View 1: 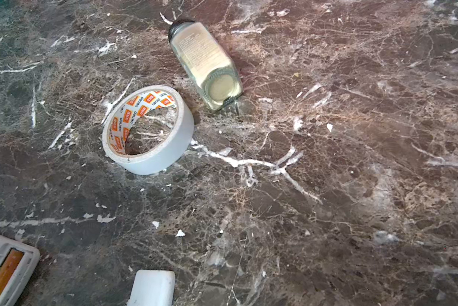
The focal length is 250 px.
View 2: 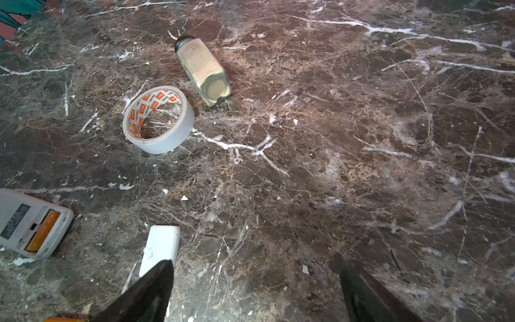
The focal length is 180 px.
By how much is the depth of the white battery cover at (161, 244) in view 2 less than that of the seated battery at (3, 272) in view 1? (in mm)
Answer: 37 mm.
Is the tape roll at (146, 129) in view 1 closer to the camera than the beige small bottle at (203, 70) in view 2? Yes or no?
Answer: No.
